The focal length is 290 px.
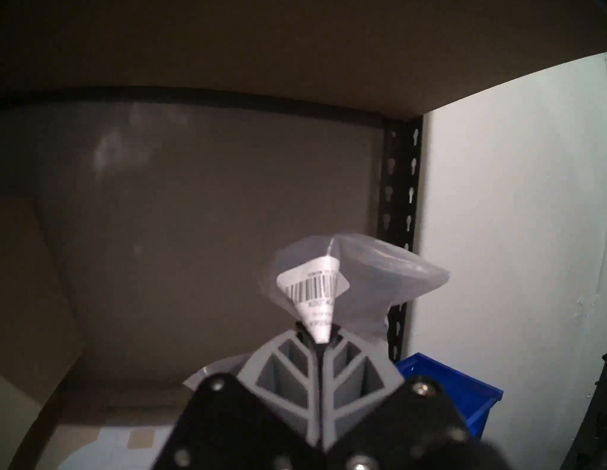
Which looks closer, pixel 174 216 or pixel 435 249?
pixel 174 216

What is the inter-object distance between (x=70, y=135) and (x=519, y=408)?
985 millimetres

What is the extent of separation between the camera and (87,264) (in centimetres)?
31.7

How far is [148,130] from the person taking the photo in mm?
315

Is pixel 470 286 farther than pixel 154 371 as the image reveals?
Yes

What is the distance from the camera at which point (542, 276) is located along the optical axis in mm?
522

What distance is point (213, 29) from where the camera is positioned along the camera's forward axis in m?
0.180

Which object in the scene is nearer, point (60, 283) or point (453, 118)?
point (60, 283)

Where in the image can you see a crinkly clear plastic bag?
(378, 282)

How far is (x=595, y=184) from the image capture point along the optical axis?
1.767 ft

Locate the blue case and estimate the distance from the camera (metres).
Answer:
[457, 384], 0.275 metres

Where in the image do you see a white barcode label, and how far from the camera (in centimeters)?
(313, 290), 11.6 centimeters

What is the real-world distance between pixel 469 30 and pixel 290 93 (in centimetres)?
19.4

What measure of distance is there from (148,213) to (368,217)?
0.281m

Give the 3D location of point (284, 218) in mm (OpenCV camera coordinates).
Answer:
(-25, -21, 372)

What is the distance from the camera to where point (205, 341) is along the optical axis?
366 millimetres

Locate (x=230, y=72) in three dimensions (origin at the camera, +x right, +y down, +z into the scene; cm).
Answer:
(-6.7, -14.9, 25.8)

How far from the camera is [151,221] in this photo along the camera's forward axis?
33.1 cm

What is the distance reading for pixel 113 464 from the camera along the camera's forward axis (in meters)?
0.183

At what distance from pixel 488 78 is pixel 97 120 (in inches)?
15.42
